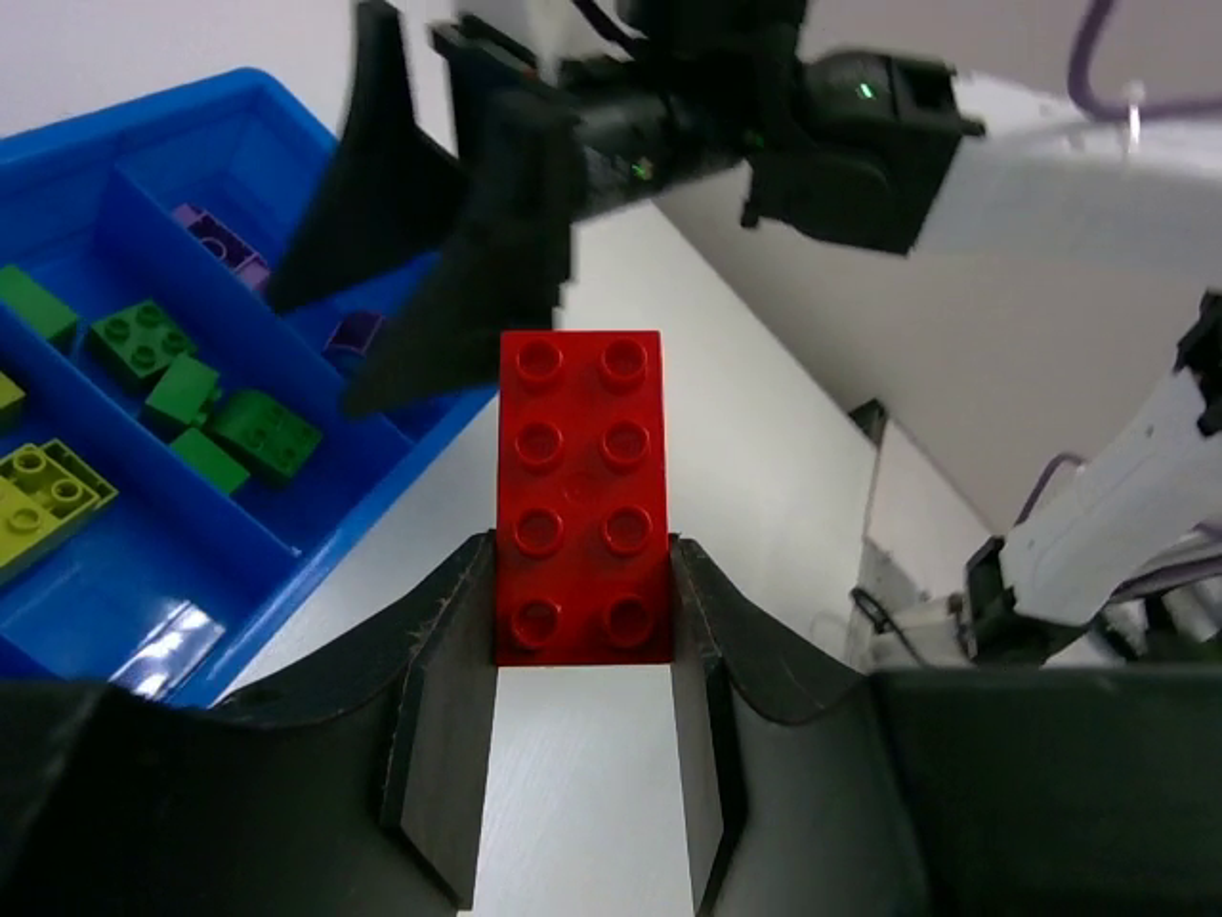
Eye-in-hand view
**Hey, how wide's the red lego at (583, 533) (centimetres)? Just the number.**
3.1

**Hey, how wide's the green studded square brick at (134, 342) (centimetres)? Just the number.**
3.5

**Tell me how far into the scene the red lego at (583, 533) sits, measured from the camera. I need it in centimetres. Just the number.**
13.7

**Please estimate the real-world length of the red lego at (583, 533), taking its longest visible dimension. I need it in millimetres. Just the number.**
62

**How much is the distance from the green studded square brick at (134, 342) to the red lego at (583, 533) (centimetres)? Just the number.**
29.7

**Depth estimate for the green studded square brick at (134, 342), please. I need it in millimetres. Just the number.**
334

